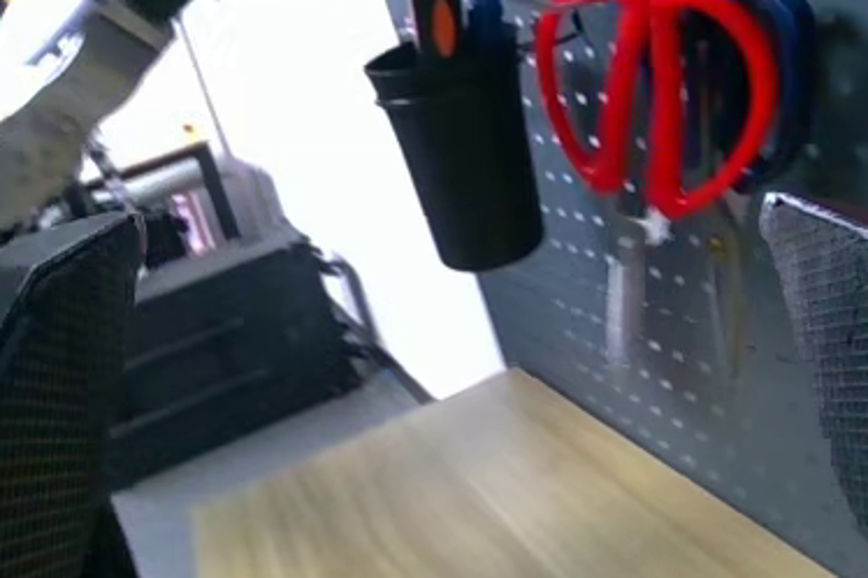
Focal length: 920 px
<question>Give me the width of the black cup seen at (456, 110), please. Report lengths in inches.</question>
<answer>~2.4 inches</answer>
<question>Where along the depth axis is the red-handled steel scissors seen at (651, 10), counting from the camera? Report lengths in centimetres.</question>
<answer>~30.2 centimetres</answer>
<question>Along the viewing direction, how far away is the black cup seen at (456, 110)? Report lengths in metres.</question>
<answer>~0.436 metres</answer>
